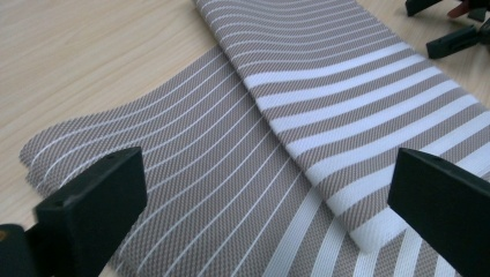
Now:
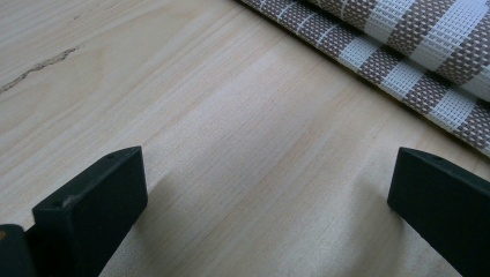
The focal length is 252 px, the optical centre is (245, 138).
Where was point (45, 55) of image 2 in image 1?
out of view
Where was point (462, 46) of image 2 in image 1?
out of view
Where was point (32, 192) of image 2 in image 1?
out of view
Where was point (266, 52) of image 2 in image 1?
out of view
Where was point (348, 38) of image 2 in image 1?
out of view
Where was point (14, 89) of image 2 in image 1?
out of view
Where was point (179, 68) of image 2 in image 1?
out of view
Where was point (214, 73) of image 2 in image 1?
out of view
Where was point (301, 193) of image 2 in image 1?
out of view
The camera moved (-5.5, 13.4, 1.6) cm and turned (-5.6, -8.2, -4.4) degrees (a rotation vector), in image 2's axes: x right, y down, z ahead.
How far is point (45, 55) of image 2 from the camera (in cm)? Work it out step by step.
Match in image 1: out of view, so can't triangulate
Depth ~ 13.2 cm
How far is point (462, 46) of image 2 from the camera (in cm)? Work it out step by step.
Match in image 1: out of view, so can't triangulate
Depth ~ 9.3 cm
